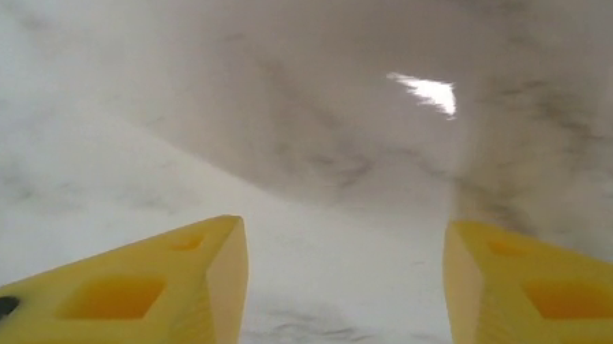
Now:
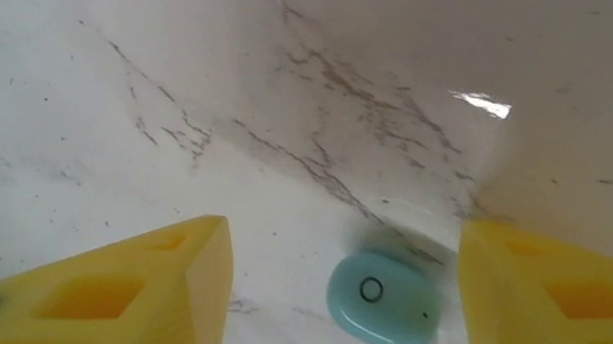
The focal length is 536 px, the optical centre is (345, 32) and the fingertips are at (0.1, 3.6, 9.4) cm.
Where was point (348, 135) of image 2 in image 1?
[545, 166]
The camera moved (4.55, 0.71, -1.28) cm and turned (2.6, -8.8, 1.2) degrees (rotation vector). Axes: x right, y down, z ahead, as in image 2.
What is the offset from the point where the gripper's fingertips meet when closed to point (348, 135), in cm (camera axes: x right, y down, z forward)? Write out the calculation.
Match in image 1: (545, 166)
Lens distortion: small
With the camera's turn undone = (545, 166) rotated by (-2.6, 8.8, -1.2) degrees = (652, 198)
Parallax in x = 652 - 348 = 304 px
Pixels from centre = 652 - 345 = 307 px
Depth = (focal length × move right - pixels from centre × move ahead) / parallax = (536 × 4.55 - 307 × (-1.28)) / 304 = (2438.8 - (-392.96)) / 304 = 2831.76 / 304 = 9.3 cm
Right of the camera = (x - centre x) × depth / focal length = (348 - 345) × 9.3 / 536 = 0.1 cm
Down from the camera = (y - centre y) × depth / focal length = (135 - 32) × 9.3 / 536 = 1.8 cm
Offset = (right, down, depth) - fingertips = (0.1, 1.8, 9.3) - (0.1, 3.6, 9.4) = (0.0, -1.8, -0.1) cm
Is that point where the fingertips would close? maybe
